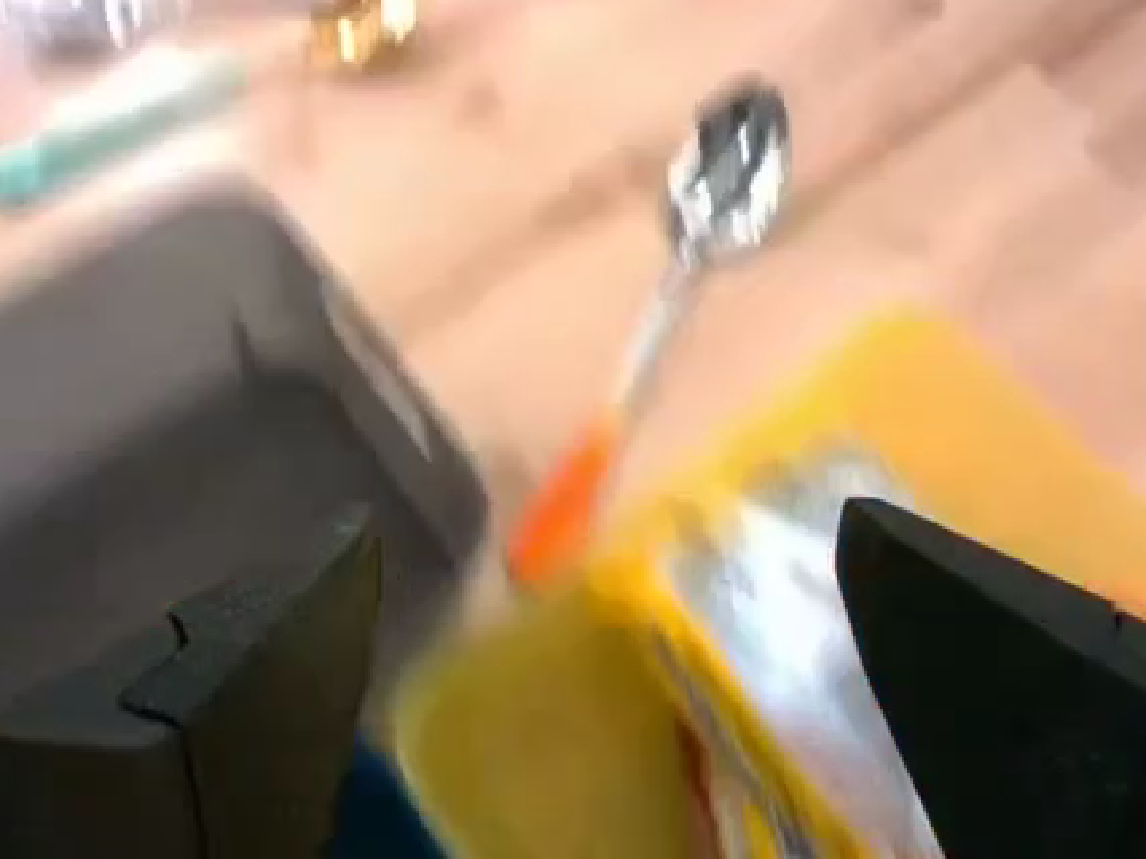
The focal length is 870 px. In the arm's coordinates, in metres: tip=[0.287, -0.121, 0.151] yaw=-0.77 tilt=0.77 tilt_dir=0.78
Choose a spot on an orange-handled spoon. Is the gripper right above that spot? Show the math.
Orange-handled spoon: at (701, 199)
Spot straight below the gripper: (567, 655)
Offset right in the picture ~ 0.056 m
Offset up in the picture ~ 0.170 m
Picture right, in the arm's axes = (cos(yaw), sin(yaw)) = (cos(-0.77), sin(-0.77)) = (0.718, -0.696)
Picture up, in the arm's axes = (-sin(yaw), cos(yaw)) = (0.696, 0.718)
Move = offset right * picture right + offset up * picture up = 0.056 * (0.718, -0.696) + 0.170 * (0.696, 0.718) = (0.159, 0.083) m
Target = tip + move = (0.287, -0.121) + (0.159, 0.083) = (0.446, -0.038) m
Length of the move = sqrt(0.159**2 + 0.083**2) = 0.179 m
Lined up (within 0.02 m)? 0.179 >= 0.02, so no
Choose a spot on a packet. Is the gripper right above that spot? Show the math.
Packet: at (779, 594)
Spot straight below the gripper: (567, 655)
Offset right in the picture ~ 0.053 m
Offset up in the picture ~ 0.014 m
Picture right, in the arm's axes = (cos(yaw), sin(yaw)) = (cos(-0.77), sin(-0.77)) = (0.718, -0.696)
Picture up, in the arm's axes = (-sin(yaw), cos(yaw)) = (0.696, 0.718)
Move = offset right * picture right + offset up * picture up = 0.053 * (0.718, -0.696) + 0.014 * (0.696, 0.718) = (0.048, -0.027) m
Target = tip + move = (0.287, -0.121) + (0.048, -0.027) = (0.335, -0.148) m
Length of the move = sqrt(0.048**2 + (-0.027)**2) = 0.055 m
Lined up (within 0.02 m)? 0.055 >= 0.02, so no
